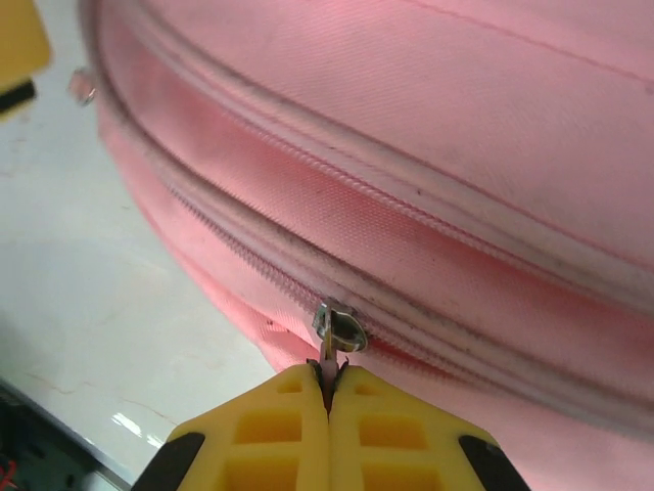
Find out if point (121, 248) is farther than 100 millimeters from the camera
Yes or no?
yes
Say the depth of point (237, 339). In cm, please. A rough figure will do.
Close to 25 centimeters.
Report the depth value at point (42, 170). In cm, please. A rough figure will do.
Somewhere near 28 centimeters.
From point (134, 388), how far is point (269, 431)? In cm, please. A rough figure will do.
Best guess: 24 centimeters.
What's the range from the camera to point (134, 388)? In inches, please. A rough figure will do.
It's about 11 inches away.
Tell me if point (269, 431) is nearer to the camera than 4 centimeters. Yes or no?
no
